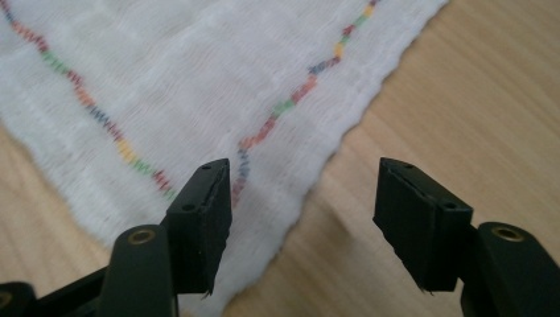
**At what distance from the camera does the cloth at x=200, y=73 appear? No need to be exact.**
14cm

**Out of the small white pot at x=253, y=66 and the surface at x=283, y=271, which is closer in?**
not in view

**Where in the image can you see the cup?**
no cup in this image

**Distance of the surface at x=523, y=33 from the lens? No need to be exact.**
19cm

